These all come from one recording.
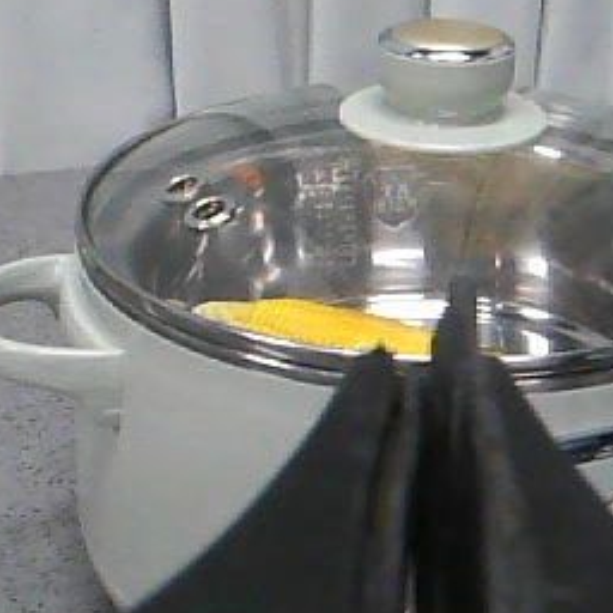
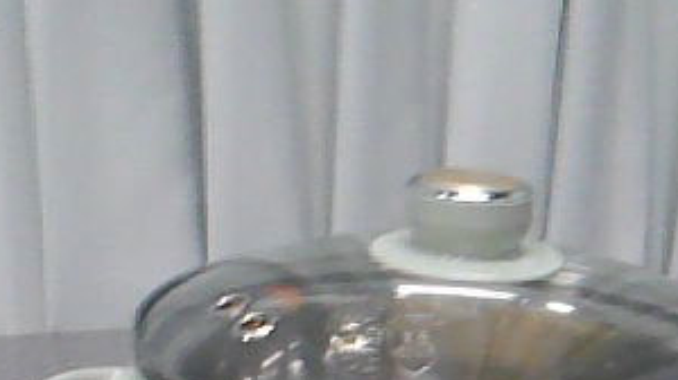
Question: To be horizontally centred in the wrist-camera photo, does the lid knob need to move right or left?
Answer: Left.

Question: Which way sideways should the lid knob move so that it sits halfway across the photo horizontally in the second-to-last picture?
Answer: Left.

